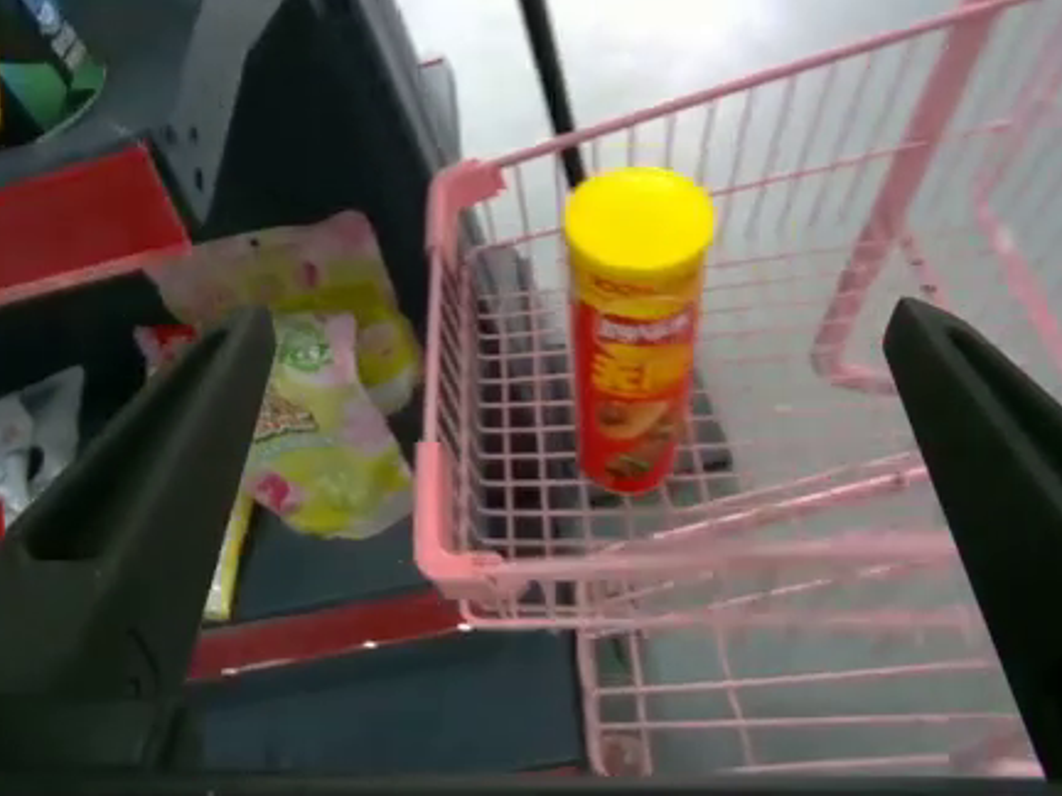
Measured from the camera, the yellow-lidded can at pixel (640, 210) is 366 mm away.
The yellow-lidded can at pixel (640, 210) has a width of 59 mm.
